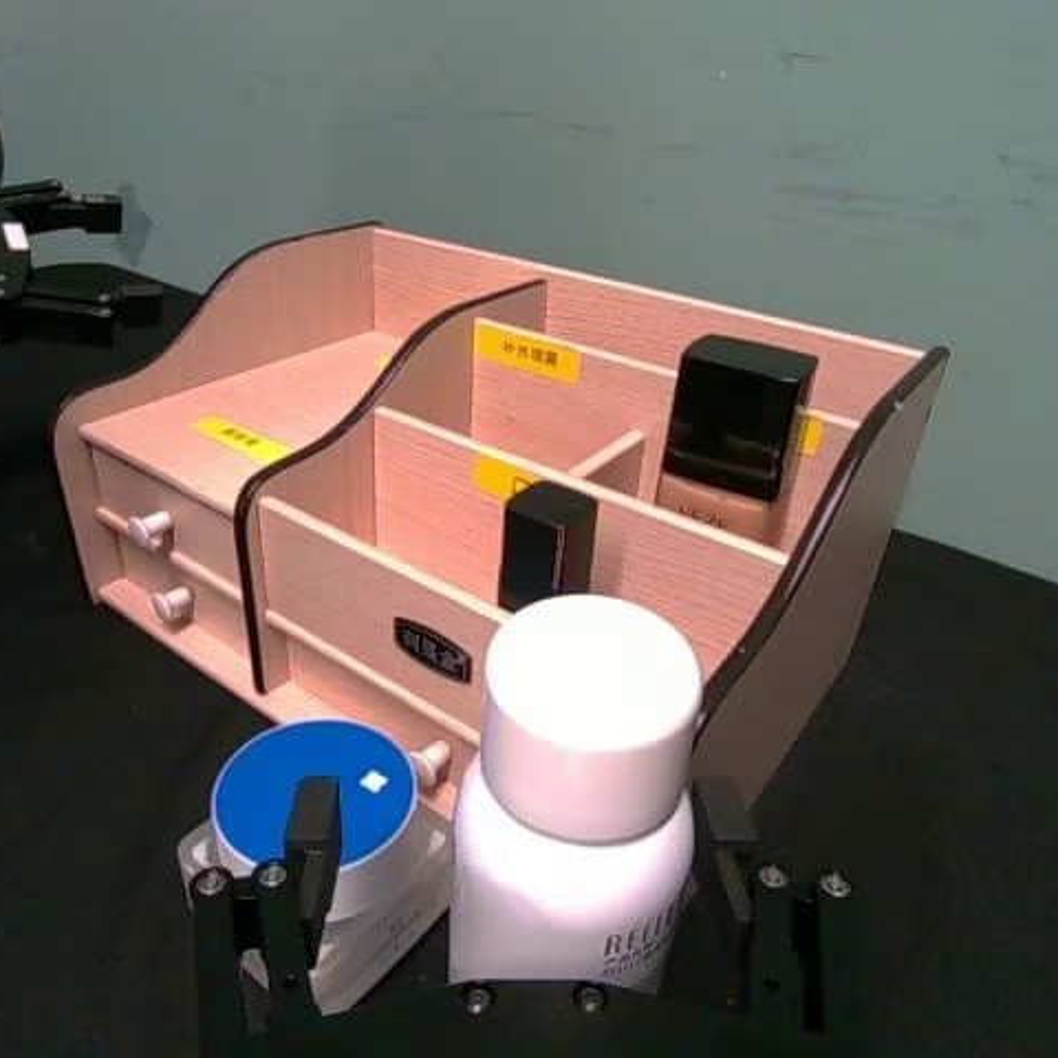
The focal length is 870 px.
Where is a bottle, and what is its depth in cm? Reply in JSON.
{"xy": [571, 825], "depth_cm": 13.6}
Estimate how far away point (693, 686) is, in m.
0.14
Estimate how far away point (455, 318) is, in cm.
34.2
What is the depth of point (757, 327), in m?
0.33
